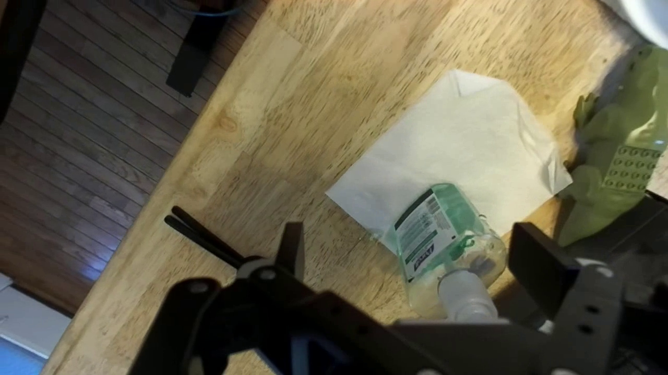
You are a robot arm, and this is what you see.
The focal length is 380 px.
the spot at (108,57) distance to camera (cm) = 116.8
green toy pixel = (621,156)
